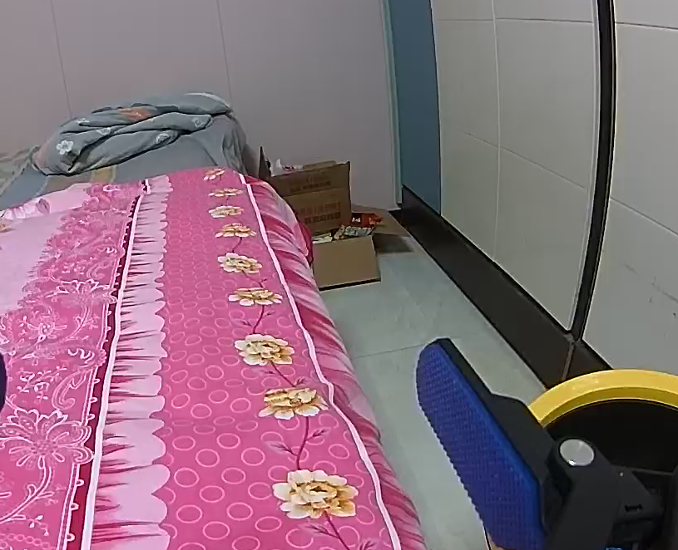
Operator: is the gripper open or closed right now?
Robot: it's hard to say, since only one blue-padded finger is clearly in view.
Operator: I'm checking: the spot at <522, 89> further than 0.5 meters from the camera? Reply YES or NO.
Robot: YES
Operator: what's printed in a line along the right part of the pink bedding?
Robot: cream and yellow flowers
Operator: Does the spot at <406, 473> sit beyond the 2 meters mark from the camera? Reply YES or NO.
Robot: NO
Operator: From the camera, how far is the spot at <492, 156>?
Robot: 1.287 meters
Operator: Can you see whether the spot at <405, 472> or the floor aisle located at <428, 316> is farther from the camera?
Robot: the floor aisle located at <428, 316>
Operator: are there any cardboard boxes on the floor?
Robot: yes, by the far wall
